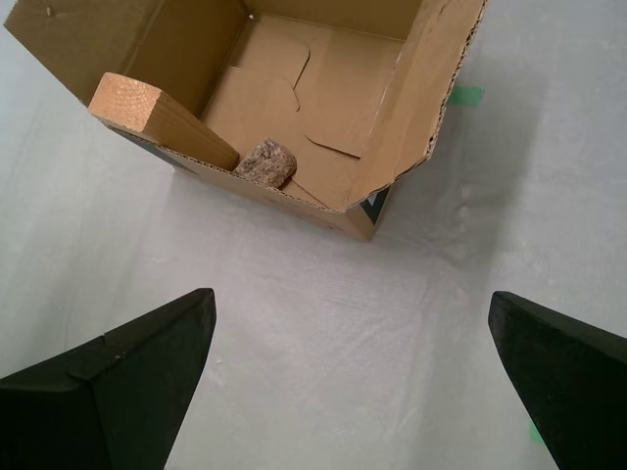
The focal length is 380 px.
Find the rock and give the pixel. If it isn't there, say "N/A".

(x=265, y=163)

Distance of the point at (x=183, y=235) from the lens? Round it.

38 cm

